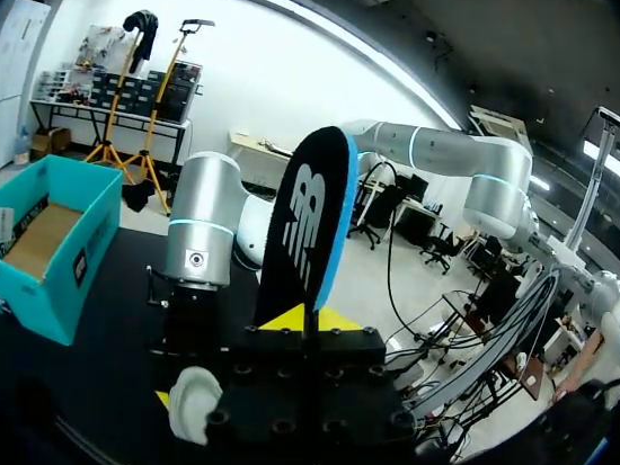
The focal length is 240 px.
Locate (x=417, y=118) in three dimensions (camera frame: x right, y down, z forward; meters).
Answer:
(1.858, -1.936, 3.441)

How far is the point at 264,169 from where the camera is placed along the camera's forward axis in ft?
10.255

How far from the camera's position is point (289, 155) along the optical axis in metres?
2.634

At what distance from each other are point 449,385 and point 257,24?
139.43 inches

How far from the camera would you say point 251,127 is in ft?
8.888

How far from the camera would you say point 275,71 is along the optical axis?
2403 mm

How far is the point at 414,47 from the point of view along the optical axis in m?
2.405

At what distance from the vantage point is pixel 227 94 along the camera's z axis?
2358 millimetres

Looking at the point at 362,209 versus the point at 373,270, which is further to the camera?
the point at 362,209

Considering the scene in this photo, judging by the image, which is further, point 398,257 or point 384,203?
point 398,257

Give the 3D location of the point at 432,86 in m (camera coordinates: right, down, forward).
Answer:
(1.929, -2.271, 2.835)

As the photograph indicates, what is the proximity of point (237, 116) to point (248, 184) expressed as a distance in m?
0.965

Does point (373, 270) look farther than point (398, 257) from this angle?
No

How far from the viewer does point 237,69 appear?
7.310ft

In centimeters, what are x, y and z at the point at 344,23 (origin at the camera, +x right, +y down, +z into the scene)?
(41.2, -250.1, 199.1)

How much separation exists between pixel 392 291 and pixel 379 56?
2.998 metres

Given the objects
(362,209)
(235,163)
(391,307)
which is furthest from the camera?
(362,209)

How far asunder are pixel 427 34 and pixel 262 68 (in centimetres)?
247.4

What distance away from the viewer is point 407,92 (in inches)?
122.79

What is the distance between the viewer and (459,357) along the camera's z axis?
1704 millimetres

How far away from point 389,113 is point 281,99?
1739mm

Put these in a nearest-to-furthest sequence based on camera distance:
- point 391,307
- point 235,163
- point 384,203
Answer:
point 235,163 < point 391,307 < point 384,203

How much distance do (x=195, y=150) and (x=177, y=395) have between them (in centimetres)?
297.9
